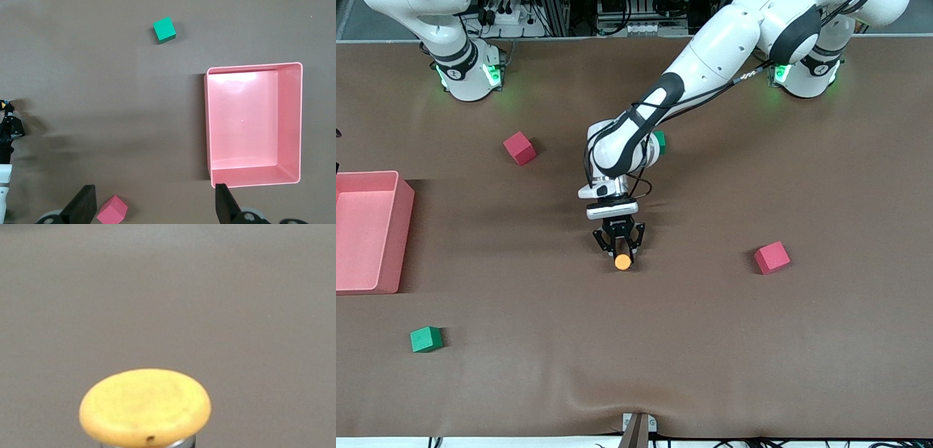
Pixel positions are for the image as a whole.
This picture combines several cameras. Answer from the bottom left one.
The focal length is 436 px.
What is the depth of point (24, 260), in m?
0.422
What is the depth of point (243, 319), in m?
0.300
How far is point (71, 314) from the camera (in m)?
0.328
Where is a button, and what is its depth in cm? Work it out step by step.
Location: (145, 412)
Endpoints: (78, 410), (211, 410)
Span in the image = 211 − 78 = 133 px
Real span ≈ 3.8 cm
Distance from the camera = focal length × real span / span in the image = 436 × 3.8 / 133 = 12.5 cm
